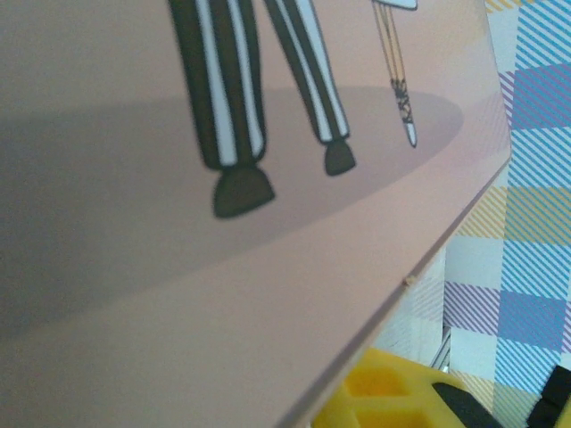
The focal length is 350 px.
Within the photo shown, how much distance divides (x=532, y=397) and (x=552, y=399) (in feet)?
1.58

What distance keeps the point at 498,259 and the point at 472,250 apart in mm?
41

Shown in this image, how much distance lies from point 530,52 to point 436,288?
1.231 ft

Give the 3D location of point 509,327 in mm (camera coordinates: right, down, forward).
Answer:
(391, 192, 590)

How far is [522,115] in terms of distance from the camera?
1.729 feet

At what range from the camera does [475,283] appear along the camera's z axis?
24.03 inches

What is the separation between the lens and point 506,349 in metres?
0.60

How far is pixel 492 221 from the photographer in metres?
0.58

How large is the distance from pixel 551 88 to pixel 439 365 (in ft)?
1.54

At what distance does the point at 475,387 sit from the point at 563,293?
0.785ft

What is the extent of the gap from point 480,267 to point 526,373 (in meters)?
0.19

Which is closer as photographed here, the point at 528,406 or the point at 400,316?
the point at 400,316

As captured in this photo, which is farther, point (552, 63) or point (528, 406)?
point (528, 406)

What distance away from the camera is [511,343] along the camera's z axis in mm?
593

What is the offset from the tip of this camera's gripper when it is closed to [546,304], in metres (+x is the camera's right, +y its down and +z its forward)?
(0.424, 0.107, 0.460)

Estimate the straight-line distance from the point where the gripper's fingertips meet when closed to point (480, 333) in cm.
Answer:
66.2

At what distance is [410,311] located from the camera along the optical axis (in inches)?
17.63

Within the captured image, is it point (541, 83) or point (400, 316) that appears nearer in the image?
point (400, 316)

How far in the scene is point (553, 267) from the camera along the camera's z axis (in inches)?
21.17

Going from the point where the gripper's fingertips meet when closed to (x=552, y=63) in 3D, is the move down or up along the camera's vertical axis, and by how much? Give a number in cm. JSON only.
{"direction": "up", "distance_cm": 25.2}

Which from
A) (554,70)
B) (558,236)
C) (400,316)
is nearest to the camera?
(400,316)

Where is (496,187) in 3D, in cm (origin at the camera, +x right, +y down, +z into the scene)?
(35.2, -4.5, 56.6)

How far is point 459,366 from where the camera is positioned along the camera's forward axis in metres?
0.66

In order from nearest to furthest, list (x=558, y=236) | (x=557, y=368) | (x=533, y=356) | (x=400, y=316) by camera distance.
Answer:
1. (x=557, y=368)
2. (x=400, y=316)
3. (x=558, y=236)
4. (x=533, y=356)

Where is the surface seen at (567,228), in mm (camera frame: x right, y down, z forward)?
(430, 20, 518)

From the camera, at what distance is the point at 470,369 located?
2.111ft
